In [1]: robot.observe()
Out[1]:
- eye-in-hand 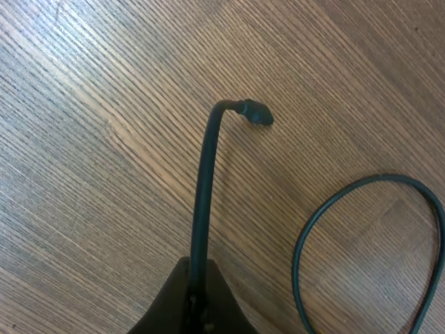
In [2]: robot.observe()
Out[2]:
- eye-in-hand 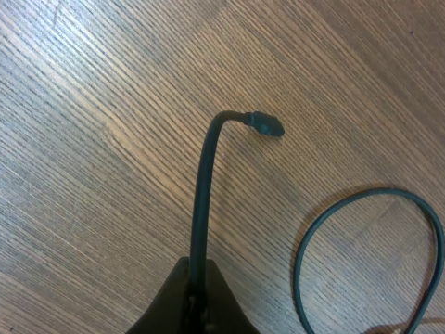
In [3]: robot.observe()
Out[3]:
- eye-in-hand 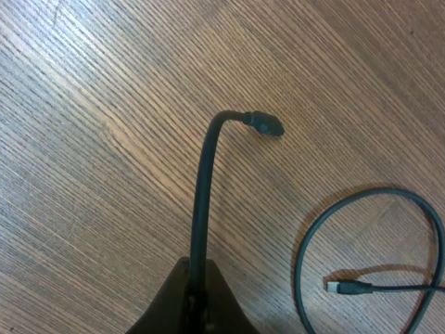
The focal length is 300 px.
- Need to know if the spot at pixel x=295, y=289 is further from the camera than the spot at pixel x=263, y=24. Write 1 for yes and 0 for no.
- 1
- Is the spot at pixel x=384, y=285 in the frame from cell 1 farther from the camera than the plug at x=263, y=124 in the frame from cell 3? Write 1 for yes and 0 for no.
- 1
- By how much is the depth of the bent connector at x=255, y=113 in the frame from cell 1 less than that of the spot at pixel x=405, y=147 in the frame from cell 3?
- 30 mm
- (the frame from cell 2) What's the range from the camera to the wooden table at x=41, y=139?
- about 153 mm
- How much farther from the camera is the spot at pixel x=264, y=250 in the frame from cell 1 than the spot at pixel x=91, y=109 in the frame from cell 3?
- 33 mm
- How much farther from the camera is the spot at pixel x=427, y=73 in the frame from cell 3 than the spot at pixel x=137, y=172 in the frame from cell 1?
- 33 mm
